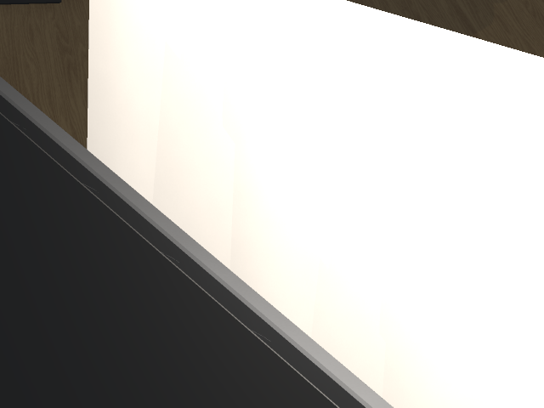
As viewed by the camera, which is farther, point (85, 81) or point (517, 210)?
point (85, 81)

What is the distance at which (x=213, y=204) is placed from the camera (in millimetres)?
1200

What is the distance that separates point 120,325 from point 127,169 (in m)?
0.28

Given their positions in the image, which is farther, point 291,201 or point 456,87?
point 291,201

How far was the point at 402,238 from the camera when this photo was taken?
1132mm

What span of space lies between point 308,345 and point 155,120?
0.39 m

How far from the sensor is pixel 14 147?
102.2 cm

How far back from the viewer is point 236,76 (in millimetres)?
1166

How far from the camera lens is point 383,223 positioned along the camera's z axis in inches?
44.77

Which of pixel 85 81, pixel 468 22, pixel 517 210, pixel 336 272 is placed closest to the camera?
pixel 517 210

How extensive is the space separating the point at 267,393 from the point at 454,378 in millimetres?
293

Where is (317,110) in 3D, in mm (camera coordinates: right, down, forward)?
(21, -42, 1141)

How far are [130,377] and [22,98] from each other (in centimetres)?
13.5

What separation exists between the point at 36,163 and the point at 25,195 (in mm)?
22

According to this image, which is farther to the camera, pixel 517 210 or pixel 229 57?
pixel 229 57

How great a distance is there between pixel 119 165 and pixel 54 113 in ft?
9.39

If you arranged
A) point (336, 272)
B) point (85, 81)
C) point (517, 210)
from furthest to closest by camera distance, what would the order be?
point (85, 81)
point (336, 272)
point (517, 210)

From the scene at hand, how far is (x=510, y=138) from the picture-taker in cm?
107.8

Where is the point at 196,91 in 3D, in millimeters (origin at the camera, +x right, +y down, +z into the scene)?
(-36, -53, 1185)

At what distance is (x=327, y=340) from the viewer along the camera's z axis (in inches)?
46.46

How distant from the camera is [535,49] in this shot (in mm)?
4404

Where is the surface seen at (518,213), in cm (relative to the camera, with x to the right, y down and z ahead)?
(10.7, 0.4, 108.8)

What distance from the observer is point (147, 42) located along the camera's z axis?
1195 mm
